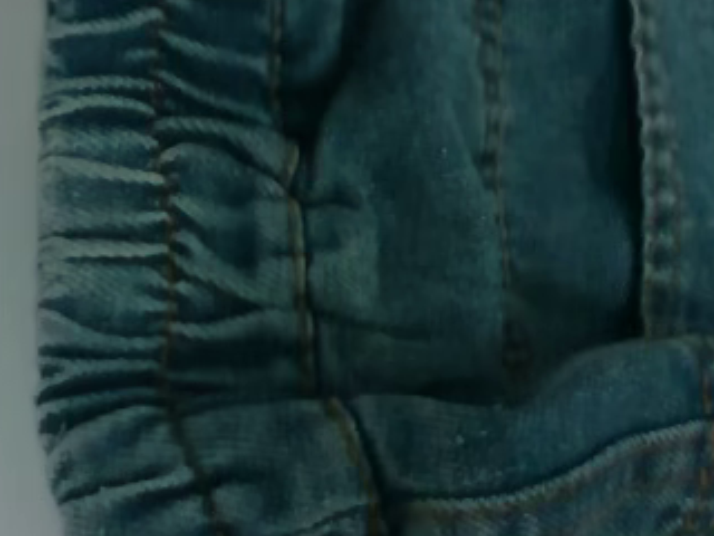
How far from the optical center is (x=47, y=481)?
0.19m

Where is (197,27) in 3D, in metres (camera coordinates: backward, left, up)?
(-0.206, 0.024, 0.037)

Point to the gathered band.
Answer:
(170, 353)

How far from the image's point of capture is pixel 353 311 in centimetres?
21.5

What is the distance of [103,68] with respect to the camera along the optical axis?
0.658ft

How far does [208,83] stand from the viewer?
0.21m

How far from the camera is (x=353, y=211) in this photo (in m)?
0.22

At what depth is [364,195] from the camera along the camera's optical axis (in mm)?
217

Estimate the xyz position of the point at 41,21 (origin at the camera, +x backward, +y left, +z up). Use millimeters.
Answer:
(-206, 48, 38)

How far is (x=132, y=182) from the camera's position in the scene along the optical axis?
7.91 inches

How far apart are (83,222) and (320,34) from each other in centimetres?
5.1

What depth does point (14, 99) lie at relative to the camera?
20.1 centimetres
